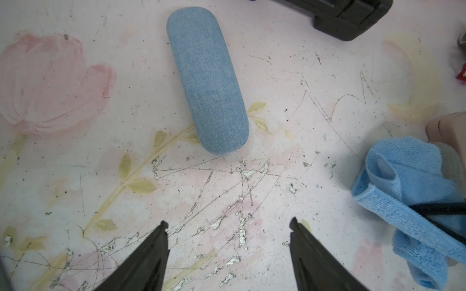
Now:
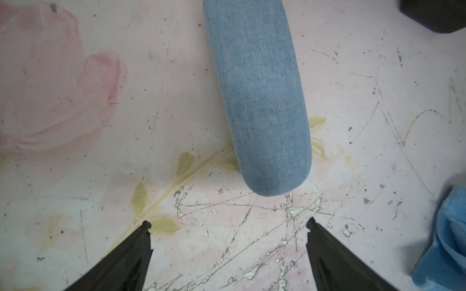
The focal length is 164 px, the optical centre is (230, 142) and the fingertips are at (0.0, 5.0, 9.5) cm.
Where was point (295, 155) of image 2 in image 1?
[234, 121]
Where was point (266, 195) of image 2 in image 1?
[222, 158]
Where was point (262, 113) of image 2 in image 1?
[207, 93]
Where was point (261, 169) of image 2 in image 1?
[210, 131]
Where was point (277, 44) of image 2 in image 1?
[215, 50]
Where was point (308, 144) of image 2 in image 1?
[244, 114]
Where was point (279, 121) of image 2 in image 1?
[219, 98]
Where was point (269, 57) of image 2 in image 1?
[209, 58]
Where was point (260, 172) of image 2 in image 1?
[210, 134]
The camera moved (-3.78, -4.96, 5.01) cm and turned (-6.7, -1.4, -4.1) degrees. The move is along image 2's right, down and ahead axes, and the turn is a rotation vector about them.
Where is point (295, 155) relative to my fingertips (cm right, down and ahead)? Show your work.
Same point in image 1: (234, 121)
Lens distortion: small
Without the rotation = (234, 121) rotated by (6.7, 1.4, 4.1) degrees = (240, 102)
Parallax in x = 240 - 295 = -55 px
Pixels from centre = 240 - 230 = 10 px
Depth = (focal length * move right - pixels from centre * move ahead) / parallax = (164 * (-3.78) - 10 * 5.01) / (-55) = (-619.92 - 50.1) / (-55) = -670.02 / (-55) = 12.2 cm
Right of the camera = (x - centre x) * depth / focal length = (295 - 230) * 12.2 / 164 = 4.8 cm
Down from the camera = (y - centre y) * depth / focal length = (155 - 142) * 12.2 / 164 = 1.0 cm
Offset = (right, down, depth) - fingertips = (4.8, 1.0, 12.2) - (0.0, 5.0, 9.5) = (4.8, -4.0, 2.7) cm
Between the fingers? no
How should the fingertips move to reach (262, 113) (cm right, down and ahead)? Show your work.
Same point in image 1: (207, 93)
Lens distortion: small
Without the rotation = (207, 93) rotated by (6.7, 1.4, 4.1) degrees = (215, 70)
Parallax in x = 215 - 262 = -47 px
Pixels from centre = 215 - 230 = -15 px
Depth = (focal length * move right - pixels from centre * move ahead) / parallax = (164 * (-3.78) - (-15) * 5.01) / (-47) = (-619.92 - (-75.15)) / (-47) = -544.77 / (-47) = 11.6 cm
Right of the camera ≈ 2.3 cm
Down from the camera ≈ -1.9 cm
Offset = (right, down, depth) - fingertips = (2.3, -1.9, 11.6) - (0.0, 5.0, 9.5) = (2.3, -6.9, 2.1) cm
Between the fingers? no
